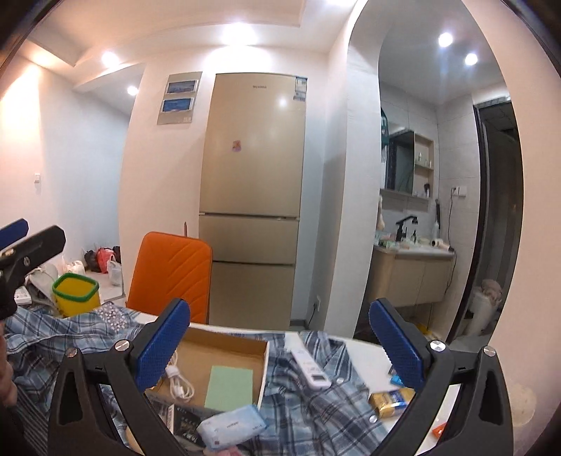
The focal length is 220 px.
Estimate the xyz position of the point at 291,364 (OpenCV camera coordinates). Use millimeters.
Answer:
(21, 239, 352)

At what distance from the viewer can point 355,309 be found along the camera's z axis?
1.293 meters

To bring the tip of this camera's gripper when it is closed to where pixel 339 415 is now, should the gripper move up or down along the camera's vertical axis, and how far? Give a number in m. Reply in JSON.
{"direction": "down", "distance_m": 0.219}

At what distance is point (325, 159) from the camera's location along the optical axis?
1.529 meters

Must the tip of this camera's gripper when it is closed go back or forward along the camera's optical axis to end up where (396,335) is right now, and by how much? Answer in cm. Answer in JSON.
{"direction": "back", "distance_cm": 5.5}

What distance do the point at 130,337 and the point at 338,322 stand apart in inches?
48.65

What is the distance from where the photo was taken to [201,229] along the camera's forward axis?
3.454ft

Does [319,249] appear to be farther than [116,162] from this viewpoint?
No

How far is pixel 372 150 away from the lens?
1.133 m

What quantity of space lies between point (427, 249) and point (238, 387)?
5.281 ft

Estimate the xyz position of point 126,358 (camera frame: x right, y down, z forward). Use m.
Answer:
(-0.055, 0.044, 0.053)

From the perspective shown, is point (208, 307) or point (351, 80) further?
point (351, 80)

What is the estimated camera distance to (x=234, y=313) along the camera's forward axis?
1.144 meters

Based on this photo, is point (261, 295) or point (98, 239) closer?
point (261, 295)

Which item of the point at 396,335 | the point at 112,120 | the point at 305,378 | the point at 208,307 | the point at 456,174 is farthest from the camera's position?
the point at 112,120

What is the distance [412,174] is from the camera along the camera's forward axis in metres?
1.546

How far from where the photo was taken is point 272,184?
1.049 m

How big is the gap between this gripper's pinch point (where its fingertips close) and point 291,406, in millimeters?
273

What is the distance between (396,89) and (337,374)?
7.372ft

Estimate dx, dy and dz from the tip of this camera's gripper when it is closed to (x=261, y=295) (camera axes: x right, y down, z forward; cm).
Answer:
(-10.4, 28.5, 100.7)

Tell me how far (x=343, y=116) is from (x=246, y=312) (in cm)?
130.4

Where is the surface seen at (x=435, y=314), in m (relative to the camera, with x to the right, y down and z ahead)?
(1.453, 0.730, 1.534)

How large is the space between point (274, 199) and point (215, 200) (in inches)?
11.73

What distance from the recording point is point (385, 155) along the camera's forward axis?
1370mm

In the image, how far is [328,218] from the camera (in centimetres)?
140.5

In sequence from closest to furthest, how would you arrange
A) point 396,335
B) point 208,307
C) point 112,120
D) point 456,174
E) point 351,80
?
1. point 396,335
2. point 208,307
3. point 351,80
4. point 456,174
5. point 112,120

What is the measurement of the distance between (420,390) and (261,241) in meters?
1.056
